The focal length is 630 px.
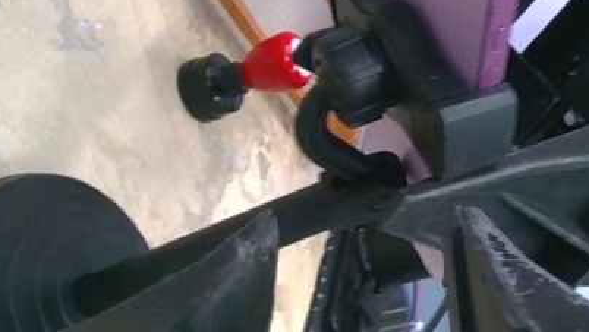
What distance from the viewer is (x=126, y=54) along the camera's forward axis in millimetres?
364

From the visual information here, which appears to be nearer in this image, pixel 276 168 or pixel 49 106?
pixel 49 106

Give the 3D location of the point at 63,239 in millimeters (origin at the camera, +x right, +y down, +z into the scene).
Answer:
(-90, 28, 273)

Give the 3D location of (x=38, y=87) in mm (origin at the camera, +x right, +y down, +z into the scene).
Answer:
(-113, -37, 305)

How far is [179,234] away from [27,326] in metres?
0.126

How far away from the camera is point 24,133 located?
29.3 cm

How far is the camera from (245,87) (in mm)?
398

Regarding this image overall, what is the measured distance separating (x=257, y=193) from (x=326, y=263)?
9.2 cm

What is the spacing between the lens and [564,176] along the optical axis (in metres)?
0.185

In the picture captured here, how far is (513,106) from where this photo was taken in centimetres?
15.3

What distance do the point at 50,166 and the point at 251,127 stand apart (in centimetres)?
17.8

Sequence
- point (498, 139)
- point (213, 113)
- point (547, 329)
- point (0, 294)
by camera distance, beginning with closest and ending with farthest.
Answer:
point (547, 329), point (498, 139), point (0, 294), point (213, 113)

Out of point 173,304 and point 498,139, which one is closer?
point 173,304

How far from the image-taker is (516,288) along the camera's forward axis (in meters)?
0.095

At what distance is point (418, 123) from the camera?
0.164 metres

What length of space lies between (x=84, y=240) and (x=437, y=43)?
18.1 cm

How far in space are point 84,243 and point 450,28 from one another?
0.620 feet

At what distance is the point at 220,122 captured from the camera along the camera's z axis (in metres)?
0.429

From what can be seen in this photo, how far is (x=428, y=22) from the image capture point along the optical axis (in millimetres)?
166

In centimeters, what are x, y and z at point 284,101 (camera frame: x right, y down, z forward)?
(-0.6, -5.2, 51.4)

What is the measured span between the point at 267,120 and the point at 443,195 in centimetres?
32.3

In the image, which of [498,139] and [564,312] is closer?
[564,312]

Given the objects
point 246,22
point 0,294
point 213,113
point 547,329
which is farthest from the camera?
point 246,22
